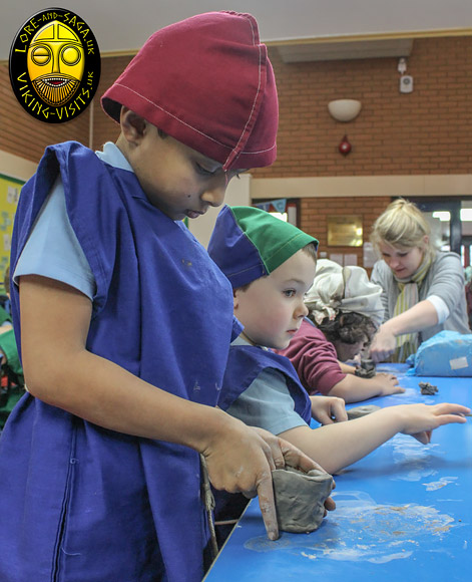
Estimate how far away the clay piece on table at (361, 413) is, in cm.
157.7
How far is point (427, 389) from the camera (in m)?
2.146
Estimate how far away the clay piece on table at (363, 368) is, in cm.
236.7
